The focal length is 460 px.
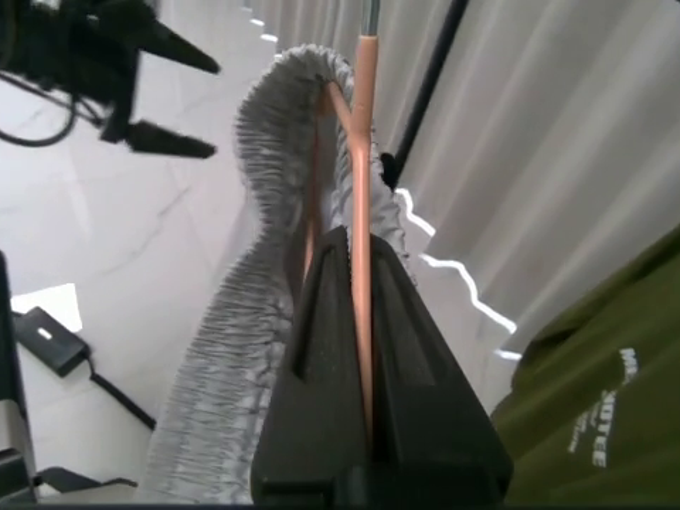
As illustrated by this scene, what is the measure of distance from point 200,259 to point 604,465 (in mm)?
1244

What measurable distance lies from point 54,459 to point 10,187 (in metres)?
0.957

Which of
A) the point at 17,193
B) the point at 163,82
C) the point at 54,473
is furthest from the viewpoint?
the point at 163,82

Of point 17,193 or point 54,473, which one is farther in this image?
point 17,193

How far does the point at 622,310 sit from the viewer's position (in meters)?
0.575

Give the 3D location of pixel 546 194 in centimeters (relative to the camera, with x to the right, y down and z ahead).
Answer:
(55.1, -16.4, 126.5)

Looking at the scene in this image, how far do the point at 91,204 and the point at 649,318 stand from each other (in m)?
1.568

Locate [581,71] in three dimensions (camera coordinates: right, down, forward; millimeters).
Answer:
(563, -430, 1100)

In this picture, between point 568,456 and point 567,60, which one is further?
point 567,60

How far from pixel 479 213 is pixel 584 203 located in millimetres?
356

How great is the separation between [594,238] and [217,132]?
1.440 m

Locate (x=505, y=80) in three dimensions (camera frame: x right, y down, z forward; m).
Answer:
(0.448, -0.480, 1.276)

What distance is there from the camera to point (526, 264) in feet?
4.521

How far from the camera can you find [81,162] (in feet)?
5.339

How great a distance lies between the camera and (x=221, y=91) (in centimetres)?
208.5

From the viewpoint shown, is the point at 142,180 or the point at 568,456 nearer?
the point at 568,456

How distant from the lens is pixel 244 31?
2468 millimetres

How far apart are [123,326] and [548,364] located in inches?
42.96

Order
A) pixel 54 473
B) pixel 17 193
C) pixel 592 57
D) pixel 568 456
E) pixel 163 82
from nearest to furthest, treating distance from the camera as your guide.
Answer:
pixel 568 456
pixel 54 473
pixel 592 57
pixel 17 193
pixel 163 82

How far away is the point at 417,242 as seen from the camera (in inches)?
66.35

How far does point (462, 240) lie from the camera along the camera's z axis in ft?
5.162

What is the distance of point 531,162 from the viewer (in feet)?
4.240

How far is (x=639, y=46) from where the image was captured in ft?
3.197
